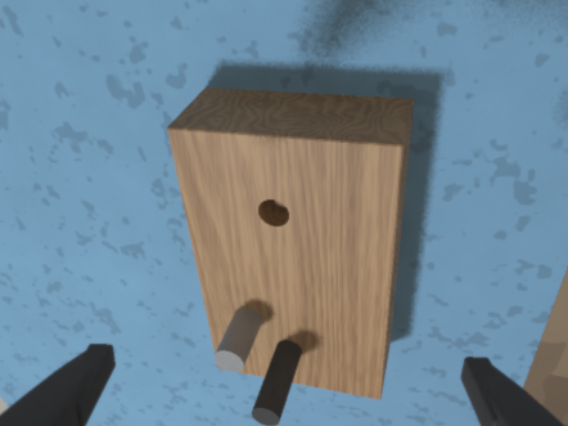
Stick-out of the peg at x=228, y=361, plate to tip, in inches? 1 inch
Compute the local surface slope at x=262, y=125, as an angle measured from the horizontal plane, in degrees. 90 deg
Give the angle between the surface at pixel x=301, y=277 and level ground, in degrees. 0 deg
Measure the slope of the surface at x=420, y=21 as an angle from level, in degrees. 0 deg
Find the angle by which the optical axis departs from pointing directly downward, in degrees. 39 deg
